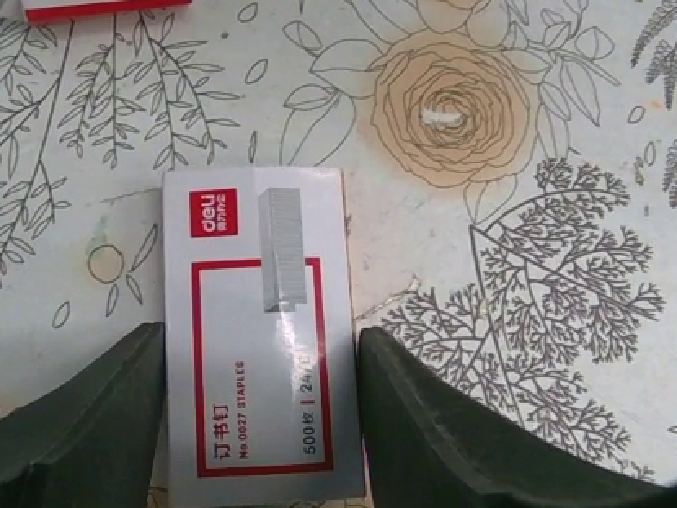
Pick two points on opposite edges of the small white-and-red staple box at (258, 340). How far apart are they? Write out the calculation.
Real span ≈ 6.9 cm
Edge pixels: (249, 165), (267, 505)
Span in the image = √((267 - 249)² + (505 - 165)²) = 340 px
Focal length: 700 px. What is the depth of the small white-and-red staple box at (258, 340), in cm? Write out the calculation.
Depth = focal length · real span / span in the image = 700 · 6.9 / 340 = 14.2 cm
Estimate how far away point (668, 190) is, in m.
0.167
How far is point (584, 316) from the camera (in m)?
0.160
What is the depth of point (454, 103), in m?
0.168
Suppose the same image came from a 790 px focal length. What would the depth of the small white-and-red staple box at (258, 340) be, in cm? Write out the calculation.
Depth = focal length · real span / span in the image = 790 · 6.9 / 340 = 16.0 cm
